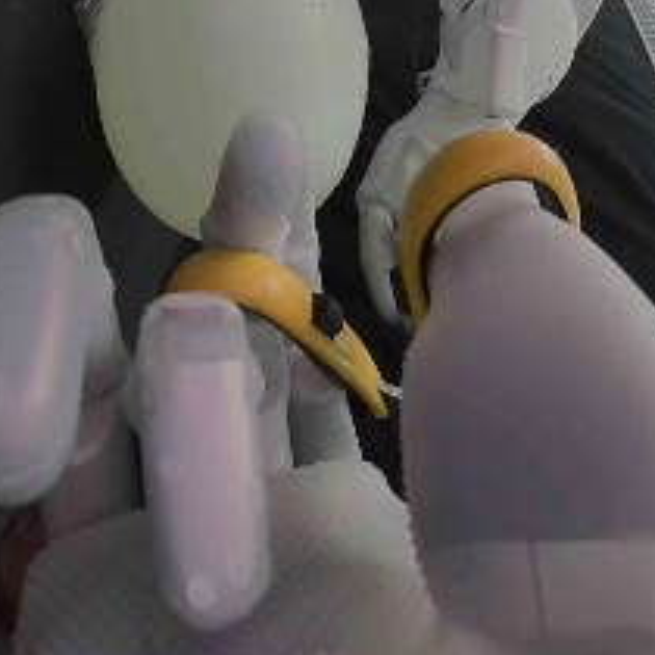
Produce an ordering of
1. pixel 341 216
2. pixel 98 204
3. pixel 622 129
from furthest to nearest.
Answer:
pixel 622 129, pixel 341 216, pixel 98 204

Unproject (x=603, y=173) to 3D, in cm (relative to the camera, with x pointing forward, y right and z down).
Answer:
(111.6, 88.0, -37.8)

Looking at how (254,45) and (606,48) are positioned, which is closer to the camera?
(254,45)

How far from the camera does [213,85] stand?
0.531 ft

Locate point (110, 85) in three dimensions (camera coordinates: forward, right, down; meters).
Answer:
(0.171, -0.105, -0.088)

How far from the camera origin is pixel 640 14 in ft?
5.161

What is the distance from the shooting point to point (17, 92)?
0.506ft

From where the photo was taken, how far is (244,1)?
15.0cm

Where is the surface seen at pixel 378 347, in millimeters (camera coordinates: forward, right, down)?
(751, 92, 30)

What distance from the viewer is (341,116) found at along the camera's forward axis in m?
0.196

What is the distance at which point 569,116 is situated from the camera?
1.161 m

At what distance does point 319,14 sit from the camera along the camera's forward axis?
16.6cm

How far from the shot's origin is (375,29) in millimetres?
1065

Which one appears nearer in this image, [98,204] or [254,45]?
[254,45]

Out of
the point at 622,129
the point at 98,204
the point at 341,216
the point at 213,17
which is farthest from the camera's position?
the point at 622,129

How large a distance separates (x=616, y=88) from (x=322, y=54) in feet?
5.743

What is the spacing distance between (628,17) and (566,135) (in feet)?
4.287

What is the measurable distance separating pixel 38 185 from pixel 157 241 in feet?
0.636

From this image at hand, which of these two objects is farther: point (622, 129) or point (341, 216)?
point (622, 129)

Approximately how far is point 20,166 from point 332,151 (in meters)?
0.160

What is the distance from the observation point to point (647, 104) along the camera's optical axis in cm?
134.5

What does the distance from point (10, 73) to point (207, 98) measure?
9.7 cm

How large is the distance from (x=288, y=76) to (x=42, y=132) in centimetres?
13.3
